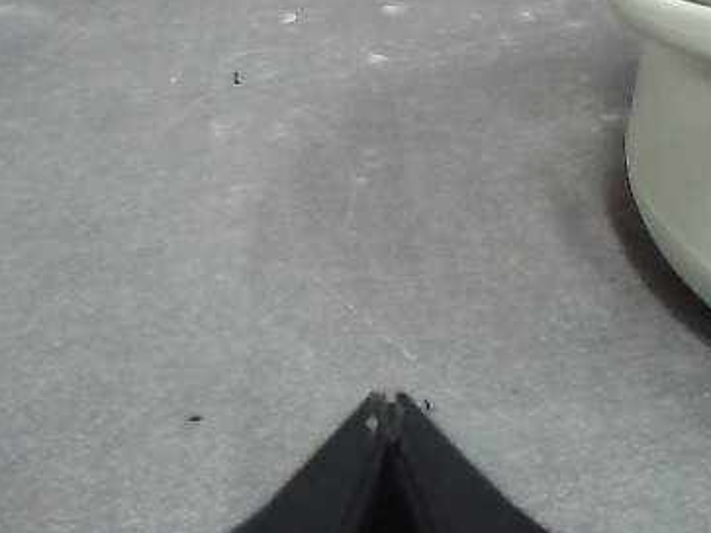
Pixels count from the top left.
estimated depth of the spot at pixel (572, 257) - 330 millimetres
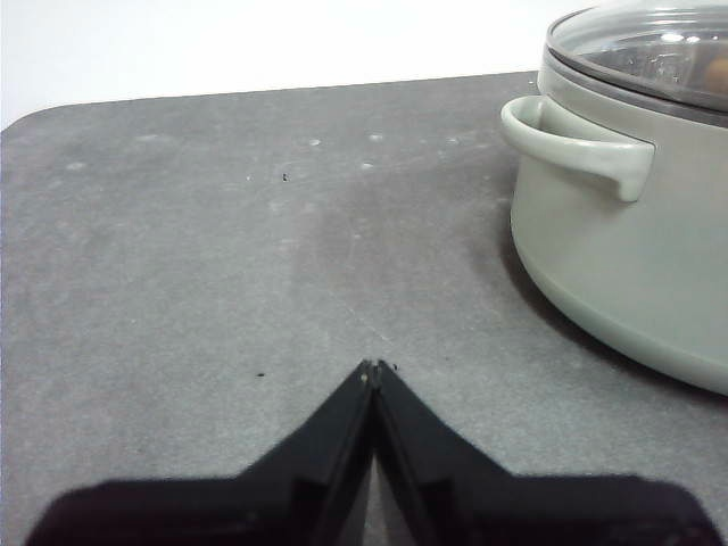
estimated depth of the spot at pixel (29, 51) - 640 millimetres
